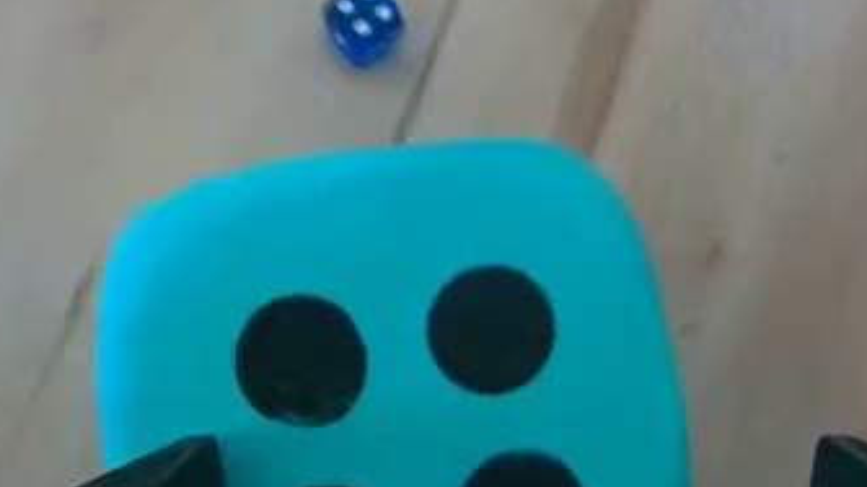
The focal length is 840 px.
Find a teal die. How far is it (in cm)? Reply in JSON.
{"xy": [381, 317], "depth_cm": 11.7}
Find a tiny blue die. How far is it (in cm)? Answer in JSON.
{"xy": [361, 11], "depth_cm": 18.2}
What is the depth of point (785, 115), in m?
0.21
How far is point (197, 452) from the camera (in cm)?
10.1
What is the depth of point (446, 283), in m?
0.12
